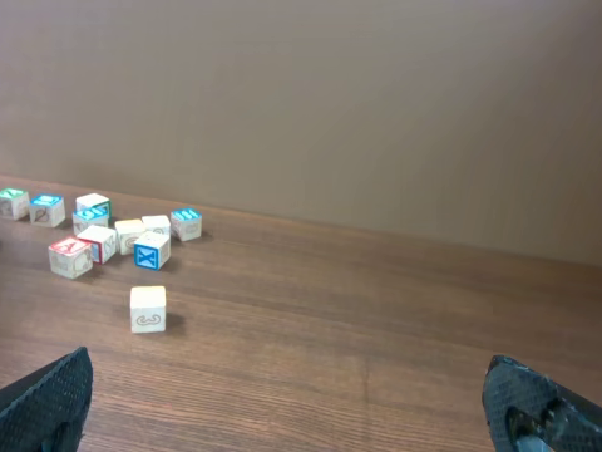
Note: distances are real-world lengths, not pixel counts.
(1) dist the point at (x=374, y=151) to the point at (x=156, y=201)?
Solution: roughly 13.4 inches
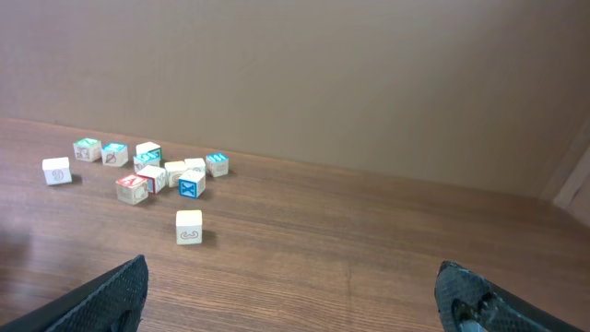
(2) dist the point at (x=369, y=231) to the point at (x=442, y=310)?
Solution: roughly 14.5 inches
